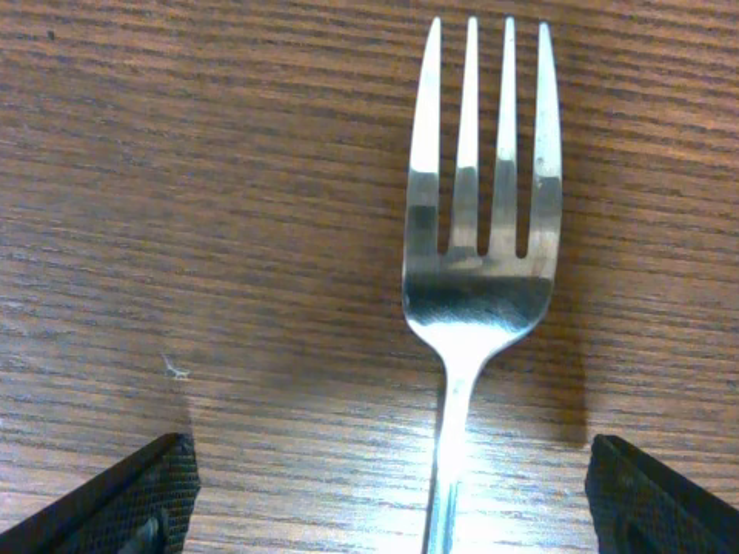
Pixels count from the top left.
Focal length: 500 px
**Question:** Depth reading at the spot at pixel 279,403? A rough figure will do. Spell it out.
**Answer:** Ten centimetres

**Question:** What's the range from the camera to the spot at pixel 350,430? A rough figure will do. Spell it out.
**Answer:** Ten centimetres

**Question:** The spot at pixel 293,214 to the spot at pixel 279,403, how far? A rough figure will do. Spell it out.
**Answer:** Four centimetres

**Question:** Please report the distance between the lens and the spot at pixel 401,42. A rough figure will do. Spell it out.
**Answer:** Nine centimetres

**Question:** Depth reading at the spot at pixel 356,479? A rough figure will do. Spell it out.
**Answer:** Ten centimetres

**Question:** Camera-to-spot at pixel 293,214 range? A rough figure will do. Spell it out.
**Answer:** Nine centimetres

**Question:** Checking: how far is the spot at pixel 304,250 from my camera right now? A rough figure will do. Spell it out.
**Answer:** Nine centimetres

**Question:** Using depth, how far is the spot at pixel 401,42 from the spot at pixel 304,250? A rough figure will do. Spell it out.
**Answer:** Four centimetres

